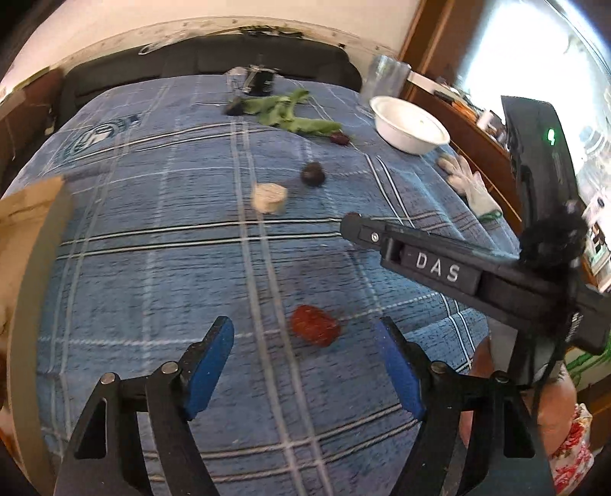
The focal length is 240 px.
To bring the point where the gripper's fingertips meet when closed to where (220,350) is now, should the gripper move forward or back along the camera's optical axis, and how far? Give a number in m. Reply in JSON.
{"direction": "back", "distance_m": 0.037}

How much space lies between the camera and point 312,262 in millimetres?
172

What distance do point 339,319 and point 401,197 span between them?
0.168 meters

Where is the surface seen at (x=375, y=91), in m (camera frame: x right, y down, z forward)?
(0.148, -0.348, 0.387)

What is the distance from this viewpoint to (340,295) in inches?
6.30

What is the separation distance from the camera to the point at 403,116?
36.3cm

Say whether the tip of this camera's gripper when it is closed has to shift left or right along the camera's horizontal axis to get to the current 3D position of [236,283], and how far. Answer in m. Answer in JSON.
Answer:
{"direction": "left", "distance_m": 0.044}

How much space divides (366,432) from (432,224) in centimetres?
21.6

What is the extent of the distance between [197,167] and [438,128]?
40.6 centimetres

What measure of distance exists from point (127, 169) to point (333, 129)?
10.93 inches

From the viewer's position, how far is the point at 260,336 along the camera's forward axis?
0.433 ft

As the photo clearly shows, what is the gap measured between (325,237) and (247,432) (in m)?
0.151

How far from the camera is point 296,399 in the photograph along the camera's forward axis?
0.114 metres

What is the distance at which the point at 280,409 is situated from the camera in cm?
10.9

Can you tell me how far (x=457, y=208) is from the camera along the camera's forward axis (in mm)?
268

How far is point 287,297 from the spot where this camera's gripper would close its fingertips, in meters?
0.025

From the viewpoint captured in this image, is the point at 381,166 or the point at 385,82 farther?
the point at 385,82

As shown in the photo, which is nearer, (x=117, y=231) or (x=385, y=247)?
(x=385, y=247)

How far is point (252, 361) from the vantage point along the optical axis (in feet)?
0.399

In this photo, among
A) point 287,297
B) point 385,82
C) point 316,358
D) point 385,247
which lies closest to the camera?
point 385,247

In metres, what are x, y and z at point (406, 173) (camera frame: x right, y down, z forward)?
(0.128, -0.105, 0.263)

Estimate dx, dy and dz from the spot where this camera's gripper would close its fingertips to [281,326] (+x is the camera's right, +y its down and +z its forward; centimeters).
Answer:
(-1.4, 0.8, 0.8)

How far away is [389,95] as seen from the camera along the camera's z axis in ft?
1.258

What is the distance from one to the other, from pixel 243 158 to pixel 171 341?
0.613ft

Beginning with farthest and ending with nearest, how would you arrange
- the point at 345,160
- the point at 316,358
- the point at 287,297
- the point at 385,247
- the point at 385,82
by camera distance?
the point at 385,82 → the point at 345,160 → the point at 287,297 → the point at 316,358 → the point at 385,247

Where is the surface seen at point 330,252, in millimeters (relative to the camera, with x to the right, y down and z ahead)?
(20, -4, 182)

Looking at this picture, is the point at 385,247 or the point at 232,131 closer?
the point at 385,247
